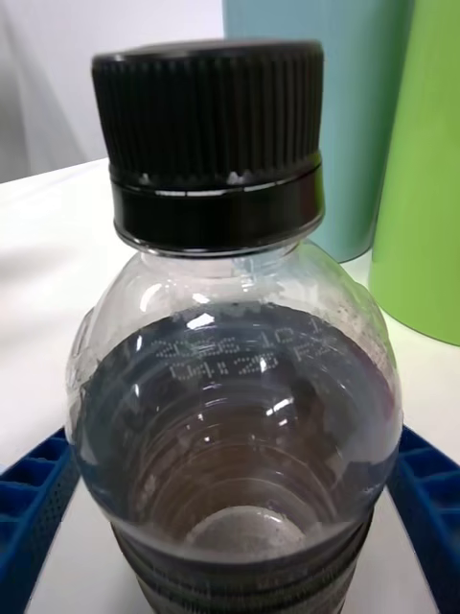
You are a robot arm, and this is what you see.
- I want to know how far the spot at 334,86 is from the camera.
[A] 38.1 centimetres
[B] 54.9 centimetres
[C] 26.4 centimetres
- C
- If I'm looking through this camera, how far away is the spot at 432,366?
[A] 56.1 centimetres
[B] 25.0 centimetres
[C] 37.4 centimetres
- B
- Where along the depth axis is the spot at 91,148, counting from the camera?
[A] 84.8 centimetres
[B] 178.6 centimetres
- A
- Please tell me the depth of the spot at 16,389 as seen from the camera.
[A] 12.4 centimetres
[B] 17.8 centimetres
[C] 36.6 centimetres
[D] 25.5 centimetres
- D
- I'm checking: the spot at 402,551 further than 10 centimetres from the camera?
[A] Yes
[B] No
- A
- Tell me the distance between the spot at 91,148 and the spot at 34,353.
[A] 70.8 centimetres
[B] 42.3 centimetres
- A
